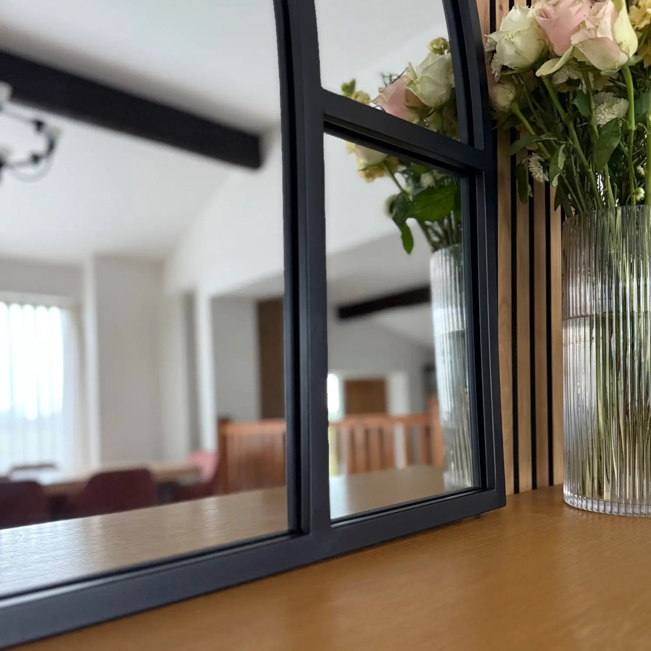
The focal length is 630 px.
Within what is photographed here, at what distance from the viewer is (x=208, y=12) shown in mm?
2492

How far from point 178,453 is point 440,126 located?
4.32 m

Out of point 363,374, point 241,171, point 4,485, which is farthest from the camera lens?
point 363,374

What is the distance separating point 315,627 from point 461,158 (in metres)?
0.50

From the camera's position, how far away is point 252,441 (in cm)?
379

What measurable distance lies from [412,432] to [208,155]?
1.95m

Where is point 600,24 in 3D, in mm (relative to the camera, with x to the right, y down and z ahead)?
(254, -278, 580)

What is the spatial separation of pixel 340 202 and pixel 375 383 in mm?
3856

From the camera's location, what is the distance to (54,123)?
10.8 ft

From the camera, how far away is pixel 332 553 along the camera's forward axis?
50cm

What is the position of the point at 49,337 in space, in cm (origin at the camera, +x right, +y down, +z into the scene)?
(-200, 8, 455)

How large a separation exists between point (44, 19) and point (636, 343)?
2476 mm

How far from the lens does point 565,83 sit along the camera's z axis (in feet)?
2.22

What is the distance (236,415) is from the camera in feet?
15.0

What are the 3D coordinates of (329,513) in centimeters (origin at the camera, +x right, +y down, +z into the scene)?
(0, 15, 51)

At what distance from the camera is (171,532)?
1.94 feet

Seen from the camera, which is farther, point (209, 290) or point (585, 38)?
point (209, 290)

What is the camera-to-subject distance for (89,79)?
3.09 meters

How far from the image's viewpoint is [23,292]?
4.42 meters

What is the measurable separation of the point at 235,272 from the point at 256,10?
6.35 feet

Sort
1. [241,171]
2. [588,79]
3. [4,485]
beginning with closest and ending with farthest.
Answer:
1. [588,79]
2. [4,485]
3. [241,171]

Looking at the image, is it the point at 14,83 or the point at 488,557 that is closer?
the point at 488,557

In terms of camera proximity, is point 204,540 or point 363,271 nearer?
point 204,540
